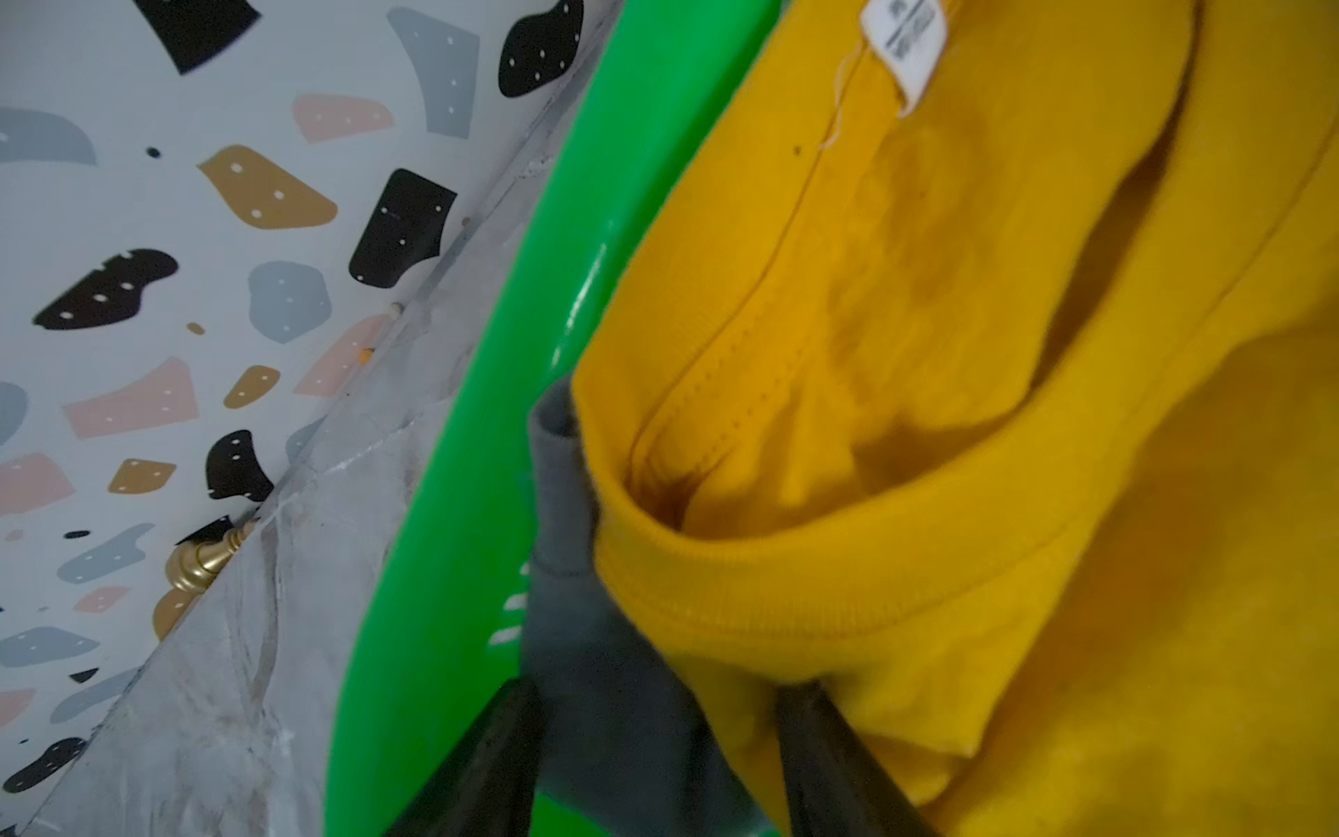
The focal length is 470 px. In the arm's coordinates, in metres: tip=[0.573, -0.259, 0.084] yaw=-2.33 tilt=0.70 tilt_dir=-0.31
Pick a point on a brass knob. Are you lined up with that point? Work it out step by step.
Brass knob: pixel (197, 563)
Spot straight below the gripper: (728, 623)
Error right in the picture ≈ -0.289 m
Error up in the picture ≈ 0.010 m
Picture right, in the arm's axes = (cos(yaw), sin(yaw)) = (cos(-2.33), sin(-2.33)) = (-0.688, -0.725)
Picture up, in the arm's axes = (-sin(yaw), cos(yaw)) = (0.725, -0.688)
Move = error right · picture right + error up · picture up = -0.289 · (-0.688, -0.725) + 0.010 · (0.725, -0.688) = (0.206, 0.203) m
Target = tip + move = (0.573, -0.259) + (0.206, 0.203) = (0.779, -0.056) m
Length of the move = √(0.206² + 0.203²) = 0.289 m
Lined up (within 0.02 m)? 0.289 ≥ 0.02, so no
